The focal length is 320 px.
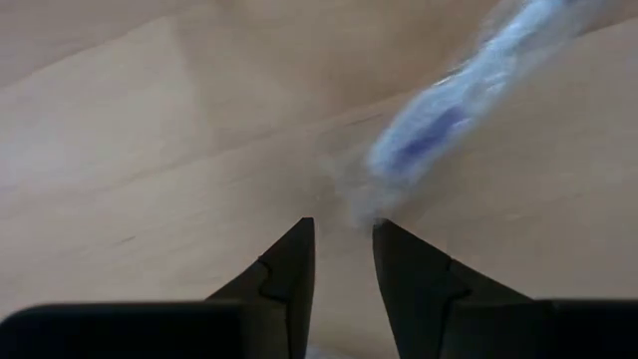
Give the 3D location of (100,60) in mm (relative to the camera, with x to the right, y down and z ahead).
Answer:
(-76, -41, 112)

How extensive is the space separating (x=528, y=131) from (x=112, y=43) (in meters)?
0.139

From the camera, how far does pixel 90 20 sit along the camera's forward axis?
4.30 inches

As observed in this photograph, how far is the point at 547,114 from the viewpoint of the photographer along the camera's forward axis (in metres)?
0.096

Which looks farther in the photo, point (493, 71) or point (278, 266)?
point (493, 71)

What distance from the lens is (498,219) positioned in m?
0.105

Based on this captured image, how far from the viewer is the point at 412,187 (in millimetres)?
107

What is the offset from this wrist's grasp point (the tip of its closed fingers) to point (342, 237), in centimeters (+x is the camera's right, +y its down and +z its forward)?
(-0.2, 0.3, 0.5)

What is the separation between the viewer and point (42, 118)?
4.75 inches

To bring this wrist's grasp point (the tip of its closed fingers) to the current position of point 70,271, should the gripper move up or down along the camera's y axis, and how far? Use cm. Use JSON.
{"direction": "down", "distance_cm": 2.2}

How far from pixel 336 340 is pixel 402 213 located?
5.7 centimetres

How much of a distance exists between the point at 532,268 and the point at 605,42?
0.233 feet

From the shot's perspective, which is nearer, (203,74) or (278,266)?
(278,266)

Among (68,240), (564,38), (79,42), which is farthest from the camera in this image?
(68,240)

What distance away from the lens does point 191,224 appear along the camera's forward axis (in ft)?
0.399

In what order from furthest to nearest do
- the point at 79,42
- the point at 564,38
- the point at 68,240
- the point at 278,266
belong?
the point at 68,240 > the point at 79,42 > the point at 564,38 > the point at 278,266

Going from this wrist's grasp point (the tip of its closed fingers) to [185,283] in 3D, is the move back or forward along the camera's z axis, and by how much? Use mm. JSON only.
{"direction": "forward", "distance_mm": 19}

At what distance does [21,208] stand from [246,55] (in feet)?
0.378

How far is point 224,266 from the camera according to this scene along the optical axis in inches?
4.88

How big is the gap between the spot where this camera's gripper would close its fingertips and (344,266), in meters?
0.016

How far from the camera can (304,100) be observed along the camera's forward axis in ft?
0.344

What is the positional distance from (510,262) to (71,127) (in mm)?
164

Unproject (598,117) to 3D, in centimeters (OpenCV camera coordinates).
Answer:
(8.3, -1.8, 9.4)

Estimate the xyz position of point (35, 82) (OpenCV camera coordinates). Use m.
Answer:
(-0.103, -0.035, 0.118)

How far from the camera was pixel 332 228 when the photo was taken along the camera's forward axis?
11.4 cm

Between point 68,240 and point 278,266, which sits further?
point 68,240

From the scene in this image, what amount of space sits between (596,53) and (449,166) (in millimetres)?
50
